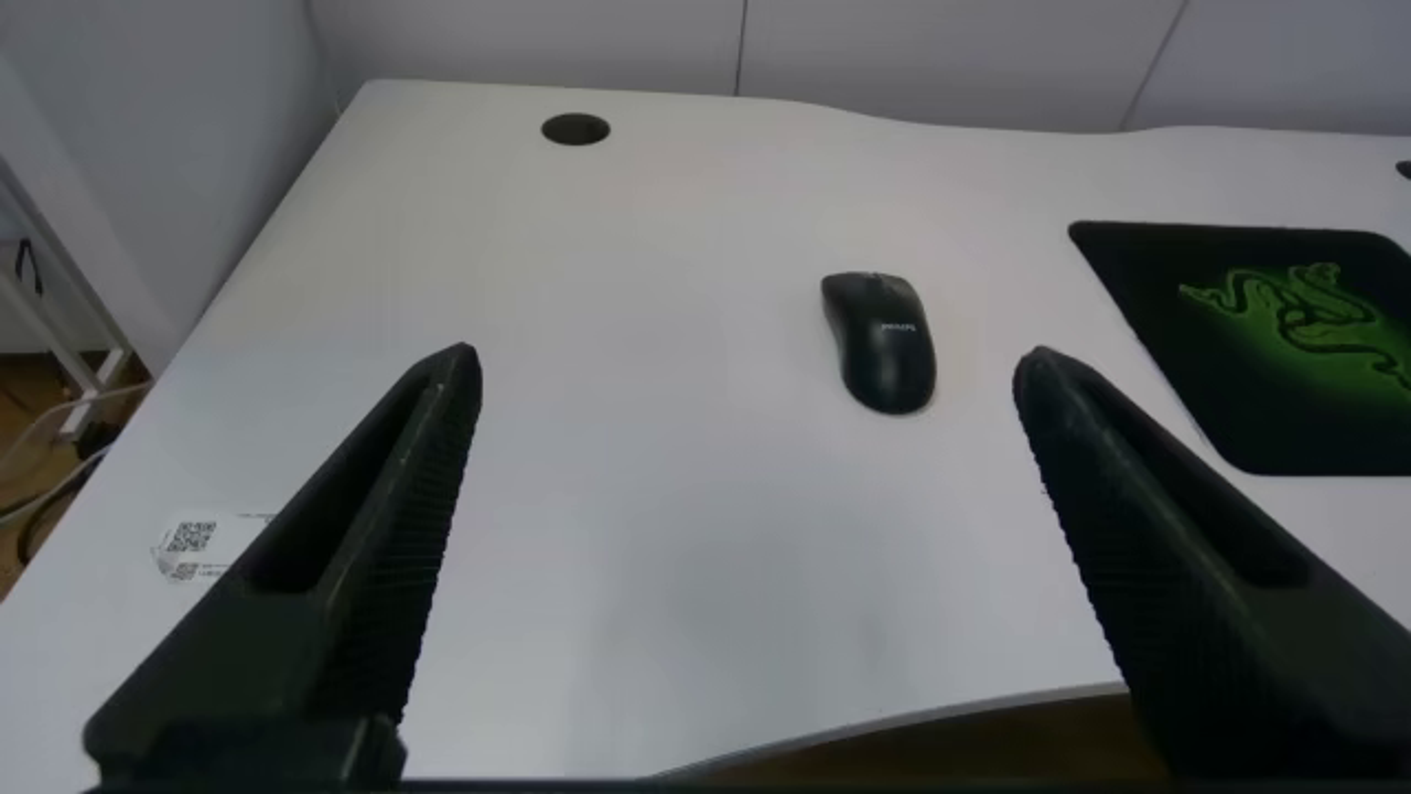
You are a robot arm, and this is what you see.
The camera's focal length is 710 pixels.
Which is nearer to us in this shot, the green snake emblem or the black mouse? Format: JSON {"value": "black mouse"}
how wide the black mouse is, in mm? Format: JSON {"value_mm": 52}
distance from camera to the small white label at (x=203, y=541), in mm? Format: JSON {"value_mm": 322}
